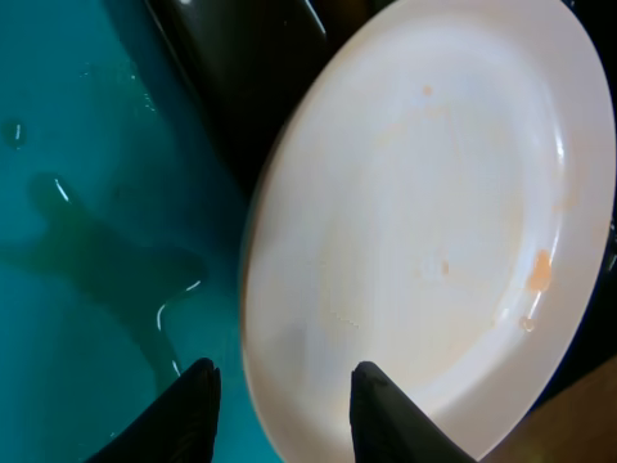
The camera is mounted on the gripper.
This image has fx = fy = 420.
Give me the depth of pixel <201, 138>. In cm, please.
16.1 centimetres
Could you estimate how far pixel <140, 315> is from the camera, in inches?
6.7 inches
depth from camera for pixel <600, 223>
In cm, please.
18.7 centimetres
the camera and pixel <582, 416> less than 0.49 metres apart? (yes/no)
yes
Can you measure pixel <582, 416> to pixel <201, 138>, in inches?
11.9 inches
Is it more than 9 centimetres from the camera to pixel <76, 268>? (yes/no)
yes
